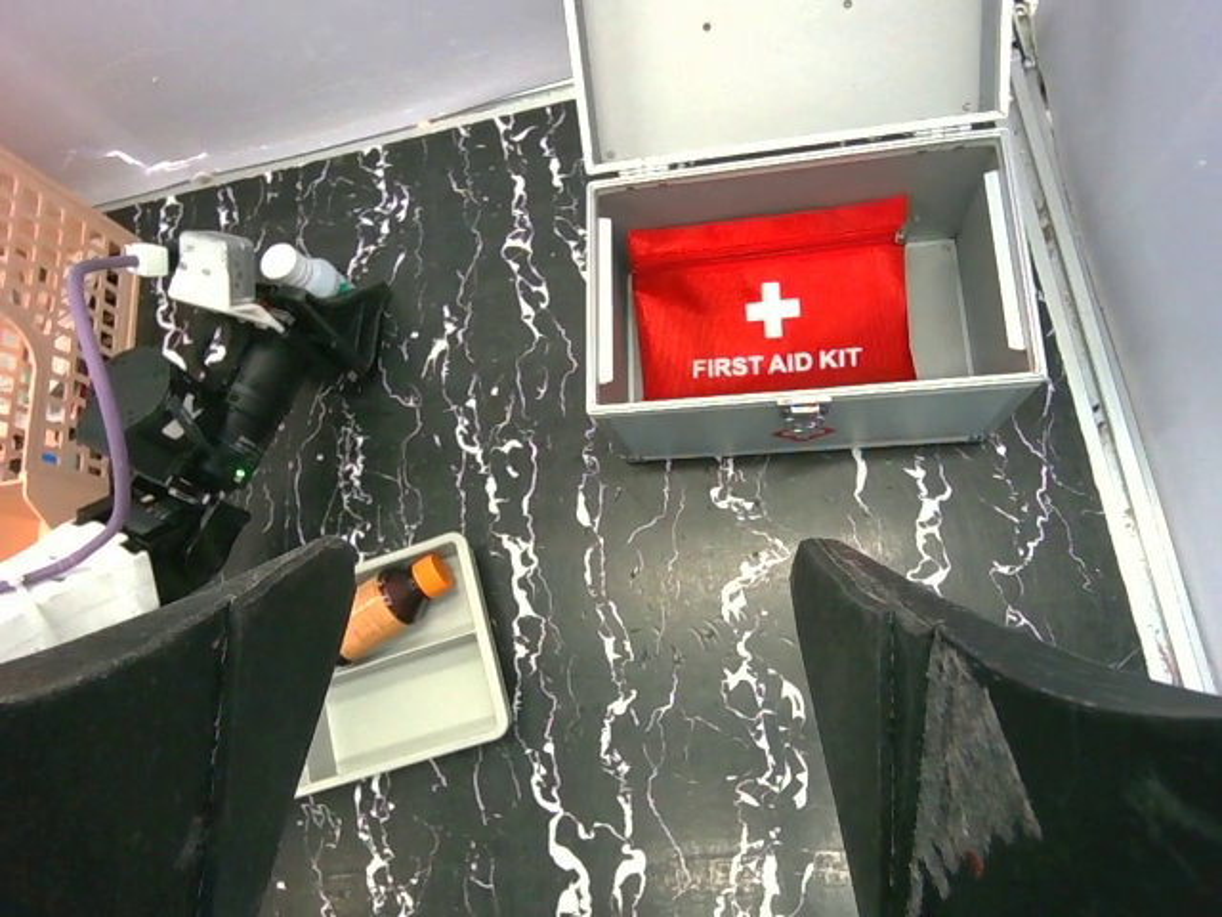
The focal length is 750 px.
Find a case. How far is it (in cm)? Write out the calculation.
Position in the image: (722, 109)
Opposite edges: (589, 231), (1014, 207)
Apparent size = sqrt((1014 - 589)^2 + (231 - 207)^2) = 426 px
Physical size: about 25.1 cm
Depth = focal length * physical size / apparent size = 750 * 25.1 / 426 = 44.2 cm
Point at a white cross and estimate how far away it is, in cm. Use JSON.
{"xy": [770, 310], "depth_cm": 50.8}
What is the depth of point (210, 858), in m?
0.093
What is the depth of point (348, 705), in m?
0.554
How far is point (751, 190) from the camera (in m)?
0.486
